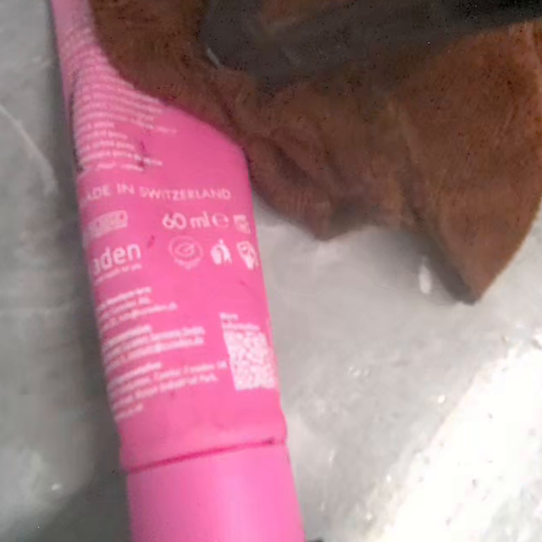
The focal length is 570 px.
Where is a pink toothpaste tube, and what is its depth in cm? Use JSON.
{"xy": [163, 179], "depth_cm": 10.8}
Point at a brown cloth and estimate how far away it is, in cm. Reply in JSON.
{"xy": [417, 141], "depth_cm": 12.2}
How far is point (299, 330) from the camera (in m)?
0.126
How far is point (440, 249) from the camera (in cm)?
13.3
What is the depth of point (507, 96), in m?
0.120
